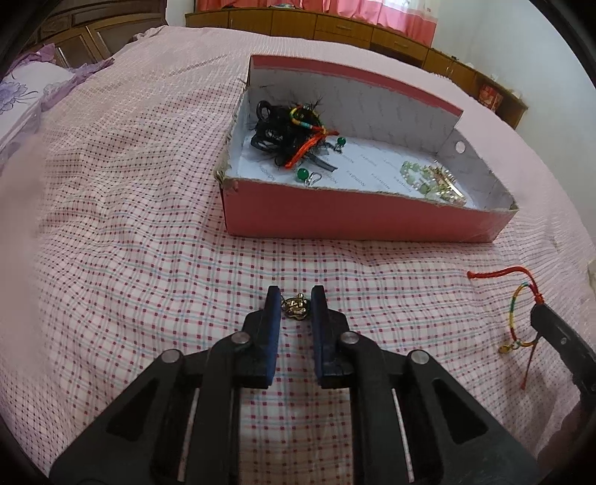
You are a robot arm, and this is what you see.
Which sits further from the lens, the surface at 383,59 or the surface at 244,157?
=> surface at 383,59
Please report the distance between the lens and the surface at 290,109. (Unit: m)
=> 0.173
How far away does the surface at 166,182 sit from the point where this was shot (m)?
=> 0.149
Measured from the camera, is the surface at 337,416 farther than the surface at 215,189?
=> No
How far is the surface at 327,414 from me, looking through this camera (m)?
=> 0.081
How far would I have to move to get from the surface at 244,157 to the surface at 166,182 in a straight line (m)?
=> 0.068
